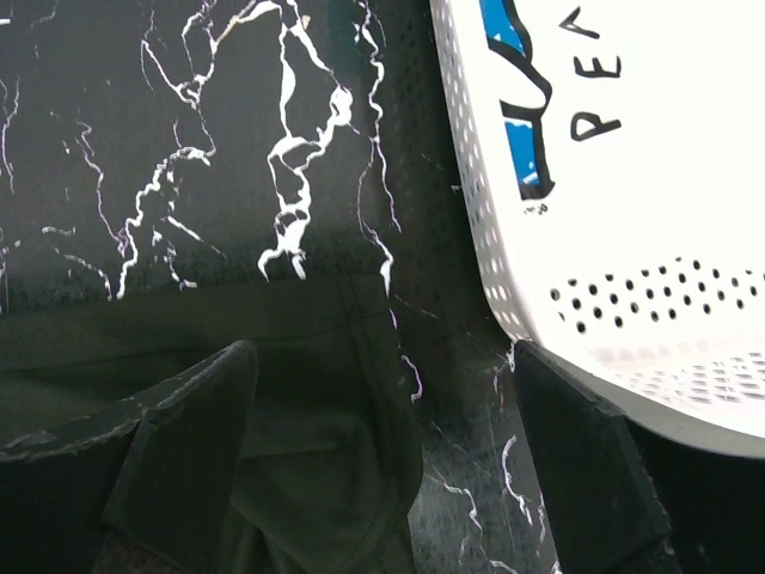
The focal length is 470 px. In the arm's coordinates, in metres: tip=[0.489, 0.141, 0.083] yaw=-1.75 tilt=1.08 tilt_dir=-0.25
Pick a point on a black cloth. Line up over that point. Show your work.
Black cloth: at (328, 477)
Going straight down, the gripper lands at: (365, 362)
Offset right in the image: about -0.015 m
Offset up in the image: about -0.045 m
Image right, in the arm's axes = (cos(yaw), sin(yaw)) = (cos(-1.75), sin(-1.75)) = (-0.178, -0.984)
Image up, in the arm's axes = (-sin(yaw), cos(yaw)) = (0.984, -0.178)
Move = offset right * image right + offset up * image up = -0.015 * (-0.178, -0.984) + (-0.045) * (0.984, -0.178) = (-0.042, 0.023) m
Goal = tip + move = (0.489, 0.141) + (-0.042, 0.023) = (0.447, 0.164) m
Distance to move = sqrt((-0.042)^2 + 0.023^2) = 0.048 m
Lined up to begin with (within 0.02 m)? 0.048 >= 0.02, so no
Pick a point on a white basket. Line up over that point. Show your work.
White basket: at (628, 269)
Going straight down, the gripper lands at: (365, 362)
Offset right in the image: about 0.136 m
Offset up in the image: about 0.048 m
Image right, in the arm's axes = (cos(yaw), sin(yaw)) = (cos(-1.75), sin(-1.75)) = (-0.178, -0.984)
Image up, in the arm's axes = (-sin(yaw), cos(yaw)) = (0.984, -0.178)
Move = offset right * image right + offset up * image up = 0.136 * (-0.178, -0.984) + 0.048 * (0.984, -0.178) = (0.023, -0.142) m
Goal = tip + move = (0.489, 0.141) + (0.023, -0.142) = (0.512, -0.001) m
Distance to move = sqrt(0.023^2 + (-0.142)^2) = 0.144 m
Lined up to begin with (within 0.02 m)? 0.144 >= 0.02, so no
